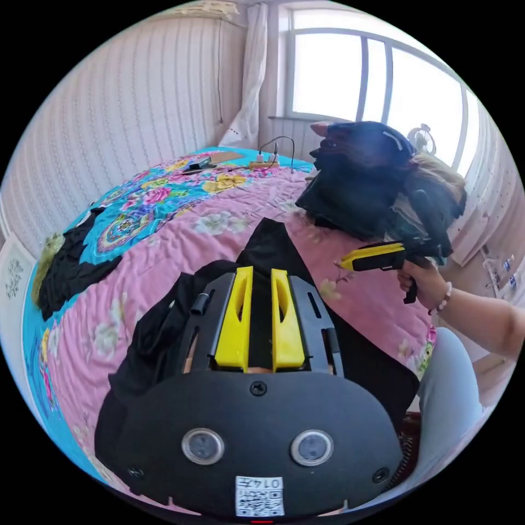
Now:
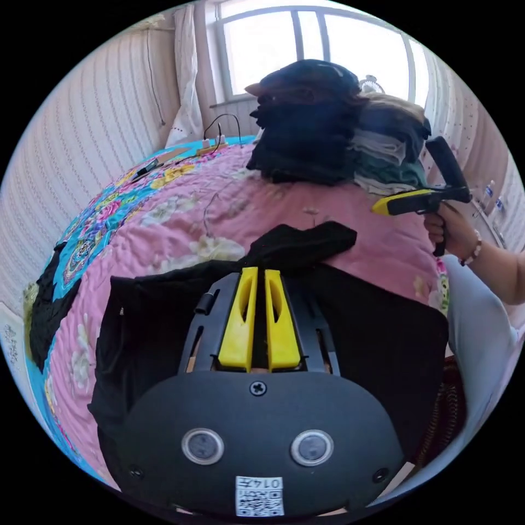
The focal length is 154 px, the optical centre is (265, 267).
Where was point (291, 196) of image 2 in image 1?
[327, 243]
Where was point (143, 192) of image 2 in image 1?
[194, 191]
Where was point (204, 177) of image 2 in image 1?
[255, 198]
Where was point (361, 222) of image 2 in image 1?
[376, 284]
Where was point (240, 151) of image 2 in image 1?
[290, 177]
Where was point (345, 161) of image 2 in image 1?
[380, 223]
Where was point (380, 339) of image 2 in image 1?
[358, 378]
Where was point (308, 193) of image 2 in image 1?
[341, 244]
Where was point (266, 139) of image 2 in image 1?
[319, 185]
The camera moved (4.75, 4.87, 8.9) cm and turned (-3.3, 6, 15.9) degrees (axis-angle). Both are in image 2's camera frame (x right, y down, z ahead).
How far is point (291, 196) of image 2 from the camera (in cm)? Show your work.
Match in image 1: (327, 243)
Lens distortion: too large to triangulate
Depth by eye ~ 40.2 cm
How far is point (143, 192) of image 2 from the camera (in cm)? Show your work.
Match in image 1: (194, 191)
Lens distortion: too large to triangulate
Depth by eye ~ 56.1 cm
